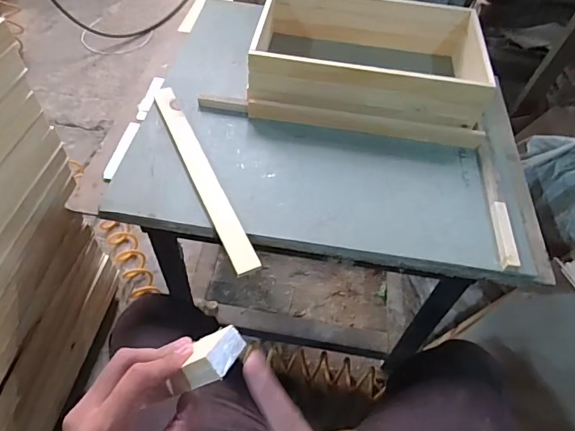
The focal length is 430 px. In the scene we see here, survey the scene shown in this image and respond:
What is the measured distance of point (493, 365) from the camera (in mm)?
613

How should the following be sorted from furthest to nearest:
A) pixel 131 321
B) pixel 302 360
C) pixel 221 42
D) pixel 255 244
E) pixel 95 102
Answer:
1. pixel 95 102
2. pixel 302 360
3. pixel 221 42
4. pixel 131 321
5. pixel 255 244

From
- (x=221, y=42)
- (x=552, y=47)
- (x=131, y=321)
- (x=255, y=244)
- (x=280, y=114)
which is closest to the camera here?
(x=255, y=244)

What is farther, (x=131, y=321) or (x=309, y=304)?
(x=309, y=304)

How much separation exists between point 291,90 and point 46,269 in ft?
1.641

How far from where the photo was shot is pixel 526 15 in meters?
1.513

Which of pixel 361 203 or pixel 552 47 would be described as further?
pixel 552 47

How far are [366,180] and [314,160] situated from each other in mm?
89

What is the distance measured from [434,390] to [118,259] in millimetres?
772

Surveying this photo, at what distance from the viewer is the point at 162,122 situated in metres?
0.689

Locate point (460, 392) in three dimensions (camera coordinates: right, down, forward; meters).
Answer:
(0.226, 0.231, 0.562)

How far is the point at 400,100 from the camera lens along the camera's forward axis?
720 millimetres

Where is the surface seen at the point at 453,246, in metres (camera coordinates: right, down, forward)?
(0.228, 0.042, 0.587)

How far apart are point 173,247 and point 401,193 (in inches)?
14.32

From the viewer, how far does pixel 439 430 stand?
52.7 centimetres

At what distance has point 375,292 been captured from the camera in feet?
3.533

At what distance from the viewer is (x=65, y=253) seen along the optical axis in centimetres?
74.2

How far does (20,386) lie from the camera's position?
67.5 centimetres

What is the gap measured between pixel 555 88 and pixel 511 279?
107.7 centimetres

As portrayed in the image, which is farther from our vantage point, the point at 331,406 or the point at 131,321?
the point at 331,406

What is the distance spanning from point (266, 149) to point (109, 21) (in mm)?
1389

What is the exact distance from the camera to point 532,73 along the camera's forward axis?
132.8 cm

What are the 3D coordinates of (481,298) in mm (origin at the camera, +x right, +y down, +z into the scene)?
(407, 175, 904)
